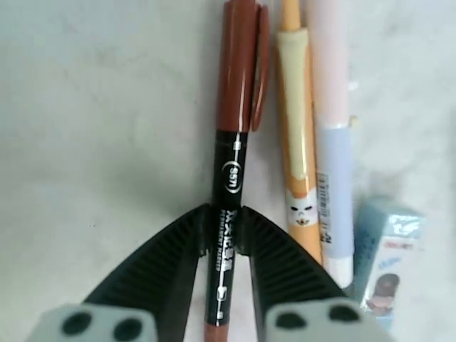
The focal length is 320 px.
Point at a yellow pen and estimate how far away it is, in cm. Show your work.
Position in the image: (298, 143)
Edge pixels: (280, 133), (313, 131)
Apparent size = sqrt((313 - 280)^2 + (133 - 131)^2) = 33 px
Actual size: about 1.1 cm
Distance = focal length * actual size / apparent size = 320 * 1.1 / 33 = 10.7 cm
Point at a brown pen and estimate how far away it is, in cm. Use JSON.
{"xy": [235, 85], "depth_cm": 10.3}
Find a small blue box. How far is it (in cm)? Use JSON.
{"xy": [385, 278], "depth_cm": 11.5}
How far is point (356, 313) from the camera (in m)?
0.072
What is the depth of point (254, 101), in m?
0.106
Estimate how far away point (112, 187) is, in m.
0.115
